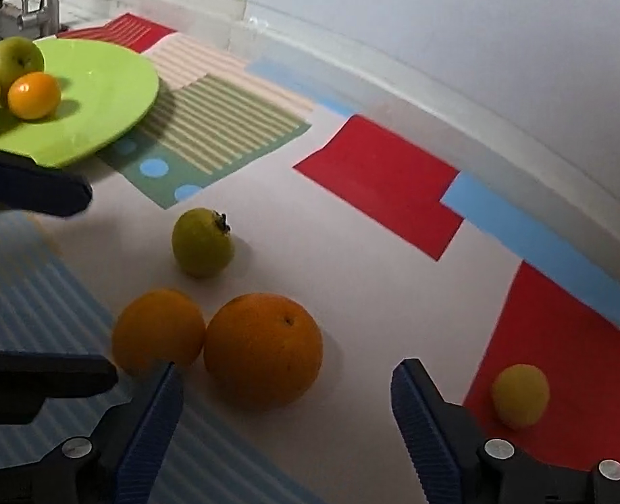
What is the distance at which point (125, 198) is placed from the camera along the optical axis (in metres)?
0.21

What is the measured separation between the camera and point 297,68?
0.32m

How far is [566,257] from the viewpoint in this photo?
0.25 metres

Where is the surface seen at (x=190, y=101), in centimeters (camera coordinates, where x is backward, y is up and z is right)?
(-28.8, 11.3, -8.9)

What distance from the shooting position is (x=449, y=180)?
0.27 metres

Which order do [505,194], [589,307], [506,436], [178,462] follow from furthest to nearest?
[505,194], [589,307], [506,436], [178,462]

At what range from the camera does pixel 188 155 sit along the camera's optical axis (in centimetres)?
24.3

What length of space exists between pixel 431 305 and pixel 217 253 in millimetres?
112

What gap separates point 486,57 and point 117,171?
253mm

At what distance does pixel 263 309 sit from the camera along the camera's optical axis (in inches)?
5.51

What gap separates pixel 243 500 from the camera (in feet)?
0.40

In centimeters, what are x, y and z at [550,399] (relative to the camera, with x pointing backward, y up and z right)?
(-18.1, -7.6, 12.6)

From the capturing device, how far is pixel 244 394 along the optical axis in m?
0.13

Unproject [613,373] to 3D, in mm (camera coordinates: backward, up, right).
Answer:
(-197, -73, 187)

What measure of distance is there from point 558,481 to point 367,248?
168mm

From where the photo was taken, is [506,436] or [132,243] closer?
[506,436]

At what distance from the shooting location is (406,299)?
0.21m

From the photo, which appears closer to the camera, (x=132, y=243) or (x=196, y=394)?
(x=196, y=394)

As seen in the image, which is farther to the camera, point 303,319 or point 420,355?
point 420,355

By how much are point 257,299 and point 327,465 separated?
6.7 centimetres

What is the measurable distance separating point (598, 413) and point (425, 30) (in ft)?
0.90

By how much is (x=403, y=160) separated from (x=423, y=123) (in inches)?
1.44

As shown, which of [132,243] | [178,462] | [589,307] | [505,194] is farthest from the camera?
[505,194]
